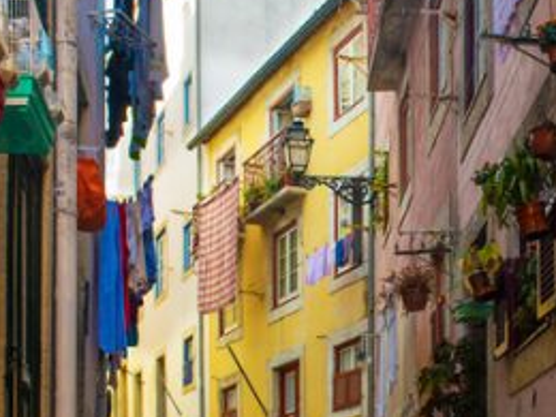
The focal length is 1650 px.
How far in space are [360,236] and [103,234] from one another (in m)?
10.5

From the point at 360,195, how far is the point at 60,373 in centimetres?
1460

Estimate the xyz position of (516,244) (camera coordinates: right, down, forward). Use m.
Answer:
(1.53, 0.23, 10.51)

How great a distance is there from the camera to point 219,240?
29717mm

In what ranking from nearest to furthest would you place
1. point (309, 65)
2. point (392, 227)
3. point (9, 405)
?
point (9, 405) → point (392, 227) → point (309, 65)

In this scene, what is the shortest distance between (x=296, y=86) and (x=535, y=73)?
16045 mm

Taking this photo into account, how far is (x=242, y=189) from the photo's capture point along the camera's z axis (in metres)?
27.9

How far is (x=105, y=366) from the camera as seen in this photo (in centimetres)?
1456

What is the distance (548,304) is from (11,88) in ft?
13.9

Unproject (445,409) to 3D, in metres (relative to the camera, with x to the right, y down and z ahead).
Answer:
(1.30, 1.56, 12.75)

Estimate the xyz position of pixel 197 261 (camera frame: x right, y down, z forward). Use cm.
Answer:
(-150, 101, 3130)

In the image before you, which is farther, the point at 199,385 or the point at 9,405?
the point at 199,385

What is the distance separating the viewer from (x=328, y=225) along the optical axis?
24.8m

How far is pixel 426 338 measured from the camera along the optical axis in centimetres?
1669

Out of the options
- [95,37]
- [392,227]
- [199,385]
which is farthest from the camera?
[199,385]

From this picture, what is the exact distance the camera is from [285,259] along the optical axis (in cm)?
2750

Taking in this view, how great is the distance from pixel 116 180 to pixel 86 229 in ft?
105

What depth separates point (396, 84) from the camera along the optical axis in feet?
64.8

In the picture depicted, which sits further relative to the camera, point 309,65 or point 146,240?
point 309,65

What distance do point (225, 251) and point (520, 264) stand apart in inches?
765

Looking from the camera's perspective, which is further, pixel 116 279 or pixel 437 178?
pixel 437 178

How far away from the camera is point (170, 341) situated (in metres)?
34.8

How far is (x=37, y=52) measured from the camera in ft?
19.1
